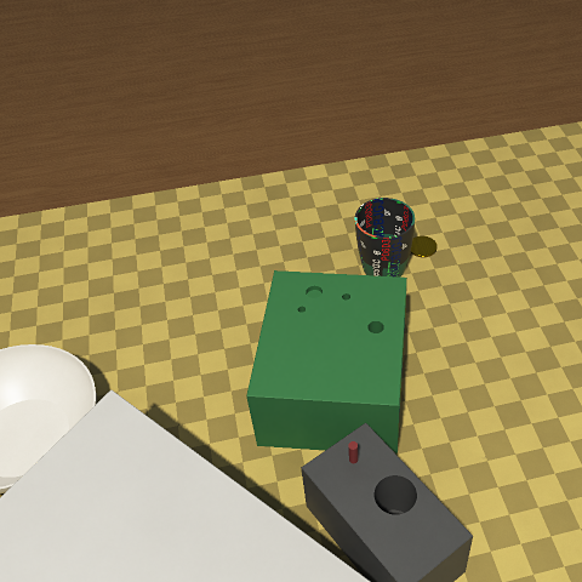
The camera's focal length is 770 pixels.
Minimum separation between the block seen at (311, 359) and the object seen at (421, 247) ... 3 inches
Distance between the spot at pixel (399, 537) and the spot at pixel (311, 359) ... 5 inches
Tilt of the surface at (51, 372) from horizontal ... 46°
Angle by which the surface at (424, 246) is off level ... 0°
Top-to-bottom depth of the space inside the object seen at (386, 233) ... 2 inches
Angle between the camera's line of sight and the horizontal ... 47°
